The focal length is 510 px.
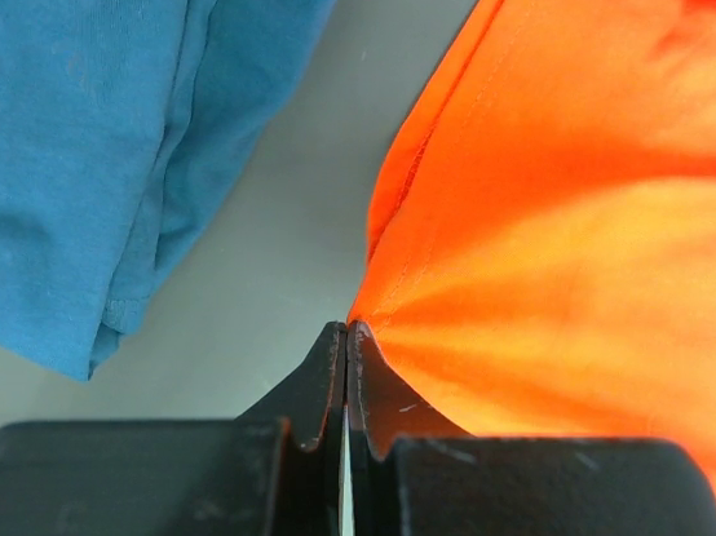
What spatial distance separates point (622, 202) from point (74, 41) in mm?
215

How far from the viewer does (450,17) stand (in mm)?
196

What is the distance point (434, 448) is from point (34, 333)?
0.619ft

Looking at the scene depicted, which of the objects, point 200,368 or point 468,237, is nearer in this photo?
point 468,237

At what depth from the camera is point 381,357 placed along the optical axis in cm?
11.3

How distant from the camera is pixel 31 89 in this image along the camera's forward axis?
16.5 cm

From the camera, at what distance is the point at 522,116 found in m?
0.208

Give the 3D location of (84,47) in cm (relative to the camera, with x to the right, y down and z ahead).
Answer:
(-8.7, -7.1, 15.7)

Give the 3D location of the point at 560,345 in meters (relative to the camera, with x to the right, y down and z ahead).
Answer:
(0.092, 0.035, 0.232)

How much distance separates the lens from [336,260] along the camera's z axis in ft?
0.745

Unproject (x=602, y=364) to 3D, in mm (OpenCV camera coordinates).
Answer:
(114, 45, 238)

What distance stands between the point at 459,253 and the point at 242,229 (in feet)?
0.307

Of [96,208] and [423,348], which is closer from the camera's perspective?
[96,208]

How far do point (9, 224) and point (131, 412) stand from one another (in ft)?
0.364

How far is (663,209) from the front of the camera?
8.62 inches

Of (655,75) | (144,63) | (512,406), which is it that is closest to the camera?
(144,63)

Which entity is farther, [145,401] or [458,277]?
[145,401]

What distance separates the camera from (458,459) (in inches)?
1.29

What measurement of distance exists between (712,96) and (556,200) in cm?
7.5

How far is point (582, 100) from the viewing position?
208mm

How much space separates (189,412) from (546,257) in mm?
183

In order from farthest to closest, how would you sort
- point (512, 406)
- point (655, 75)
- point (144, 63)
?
1. point (512, 406)
2. point (655, 75)
3. point (144, 63)

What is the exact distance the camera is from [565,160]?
0.212 m
